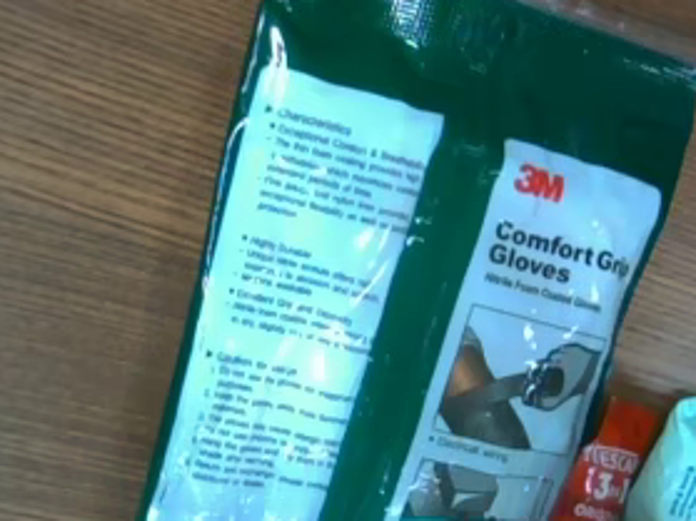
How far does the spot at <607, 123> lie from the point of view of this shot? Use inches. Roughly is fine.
10
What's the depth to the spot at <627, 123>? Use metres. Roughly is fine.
0.26
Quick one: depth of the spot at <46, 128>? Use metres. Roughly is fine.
0.22
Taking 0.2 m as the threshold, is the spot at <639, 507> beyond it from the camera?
yes
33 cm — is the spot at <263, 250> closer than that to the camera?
yes
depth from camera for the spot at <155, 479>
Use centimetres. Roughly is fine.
22
